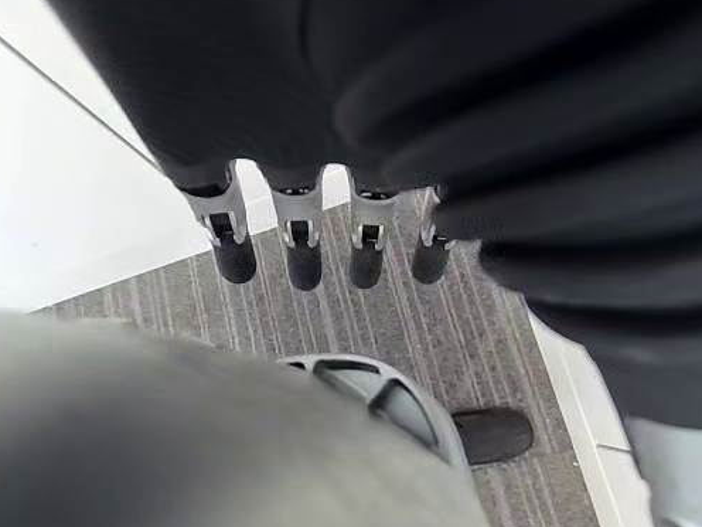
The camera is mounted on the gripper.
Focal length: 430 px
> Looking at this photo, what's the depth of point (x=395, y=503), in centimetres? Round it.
11cm.
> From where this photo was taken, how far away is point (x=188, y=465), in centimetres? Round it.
8cm.
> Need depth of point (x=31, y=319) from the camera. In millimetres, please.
94mm.
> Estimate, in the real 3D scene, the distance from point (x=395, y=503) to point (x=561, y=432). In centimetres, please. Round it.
44cm.
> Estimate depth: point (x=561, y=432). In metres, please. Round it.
0.46m.
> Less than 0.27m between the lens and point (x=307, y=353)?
Nope.
